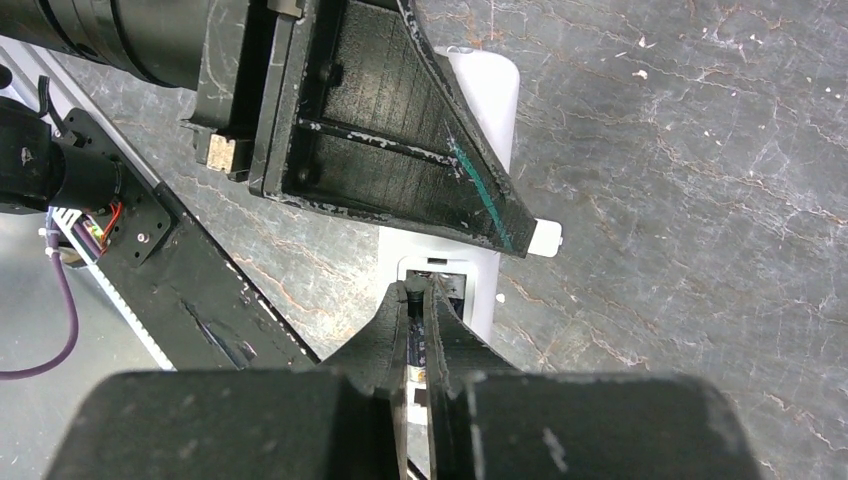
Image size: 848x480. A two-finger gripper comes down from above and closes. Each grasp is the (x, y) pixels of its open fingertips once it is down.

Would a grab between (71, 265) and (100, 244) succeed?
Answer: No

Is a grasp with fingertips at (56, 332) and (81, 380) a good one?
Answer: Yes

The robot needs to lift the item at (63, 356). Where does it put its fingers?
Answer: [[64, 307], [91, 284]]

